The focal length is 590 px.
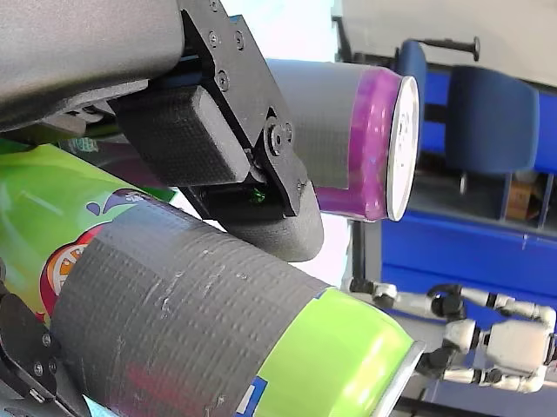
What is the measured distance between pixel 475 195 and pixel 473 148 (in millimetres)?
1010

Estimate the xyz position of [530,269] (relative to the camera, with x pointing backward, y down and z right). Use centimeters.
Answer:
(-282.3, 17.2, 161.3)

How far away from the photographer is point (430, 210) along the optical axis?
311.7cm

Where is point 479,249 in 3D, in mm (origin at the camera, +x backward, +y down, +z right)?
(-2961, 62, 1329)

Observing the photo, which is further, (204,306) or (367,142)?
(367,142)

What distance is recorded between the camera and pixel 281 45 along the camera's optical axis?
45.8cm

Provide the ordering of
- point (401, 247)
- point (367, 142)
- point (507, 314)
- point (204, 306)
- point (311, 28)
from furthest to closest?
point (401, 247) > point (507, 314) > point (311, 28) > point (367, 142) > point (204, 306)

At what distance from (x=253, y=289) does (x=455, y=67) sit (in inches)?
94.48

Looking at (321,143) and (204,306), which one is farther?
(321,143)

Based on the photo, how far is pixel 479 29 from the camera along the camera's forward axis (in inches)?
90.31

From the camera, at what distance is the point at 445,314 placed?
217.4 cm

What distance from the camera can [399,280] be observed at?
3456 mm

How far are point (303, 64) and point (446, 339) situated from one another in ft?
6.878

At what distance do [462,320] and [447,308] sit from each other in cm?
9.3

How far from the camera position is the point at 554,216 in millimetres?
2797

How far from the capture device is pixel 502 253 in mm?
2875

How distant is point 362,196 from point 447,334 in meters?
2.081

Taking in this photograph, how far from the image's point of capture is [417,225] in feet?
10.214

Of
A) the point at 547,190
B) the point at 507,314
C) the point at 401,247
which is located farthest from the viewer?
the point at 401,247

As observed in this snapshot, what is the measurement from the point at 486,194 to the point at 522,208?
0.317 metres

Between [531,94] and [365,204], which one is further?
[531,94]

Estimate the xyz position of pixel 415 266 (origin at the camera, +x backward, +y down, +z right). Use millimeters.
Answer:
(-3320, 164, 1056)

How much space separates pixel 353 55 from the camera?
105.95 inches
